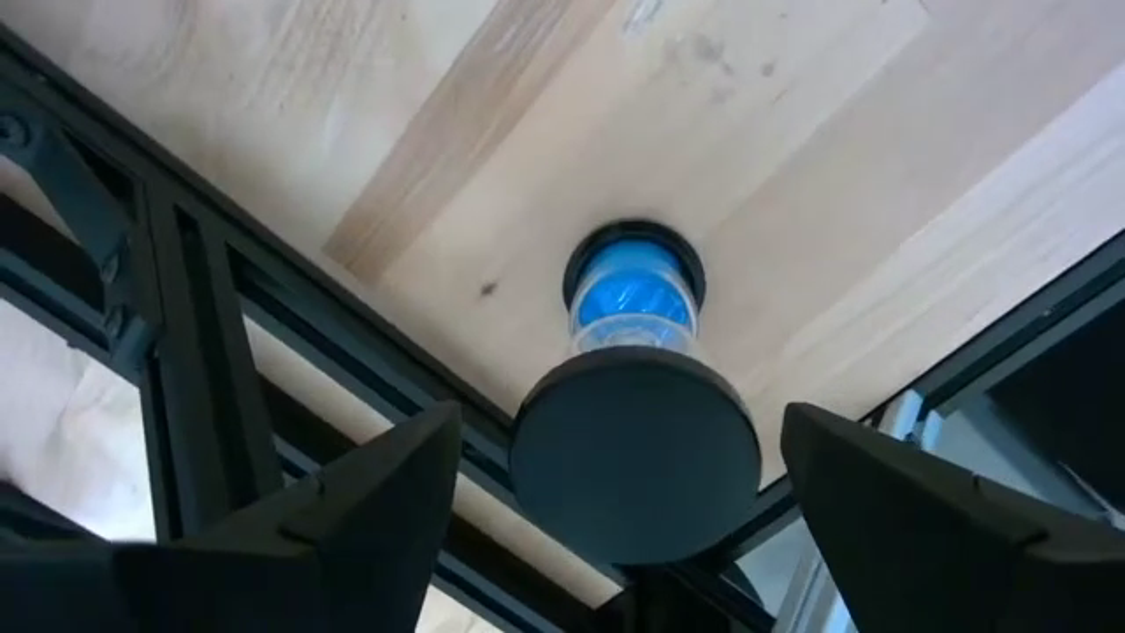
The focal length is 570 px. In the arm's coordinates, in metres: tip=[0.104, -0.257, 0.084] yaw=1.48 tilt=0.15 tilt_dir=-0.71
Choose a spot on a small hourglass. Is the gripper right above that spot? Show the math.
Small hourglass: pixel (633, 305)
Going straight down, the gripper lands at: (619, 422)
Gap right in the image ≈ 0.003 m
Gap up in the image ≈ -0.004 m
Image right, in the arm's axes = (cos(yaw), sin(yaw)) = (cos(1.48), sin(1.48)) = (0.091, 0.996)
Image up, in the arm's axes = (-sin(yaw), cos(yaw)) = (-0.996, 0.091)
Move = gap right × image right + gap up × image up = 0.003 × (0.091, 0.996) + (-0.004) × (-0.996, 0.091) = (0.004, 0.003) m
Goal = tip + move = (0.104, -0.257) + (0.004, 0.003) = (0.108, -0.254) m
Length of the move = √(0.004² + 0.003²) = 0.005 m
Lined up (within 0.02 m)? 0.005 < 0.02, so yes
